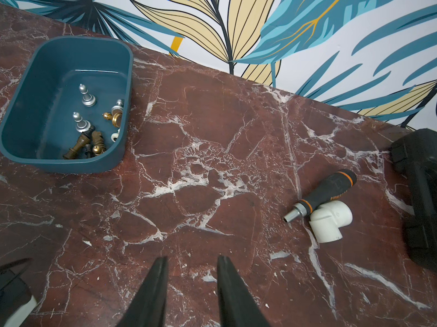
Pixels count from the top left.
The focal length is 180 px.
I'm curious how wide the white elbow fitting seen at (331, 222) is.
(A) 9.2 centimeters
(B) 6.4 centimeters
(B) 6.4 centimeters
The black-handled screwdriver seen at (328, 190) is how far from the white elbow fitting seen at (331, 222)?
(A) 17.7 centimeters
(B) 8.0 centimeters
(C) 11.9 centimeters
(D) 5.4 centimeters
(D) 5.4 centimeters
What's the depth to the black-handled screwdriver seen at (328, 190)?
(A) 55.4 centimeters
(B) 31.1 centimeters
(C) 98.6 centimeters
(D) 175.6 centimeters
(B) 31.1 centimeters
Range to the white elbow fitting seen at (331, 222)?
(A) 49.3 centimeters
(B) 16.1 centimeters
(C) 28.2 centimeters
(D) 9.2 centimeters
(C) 28.2 centimeters
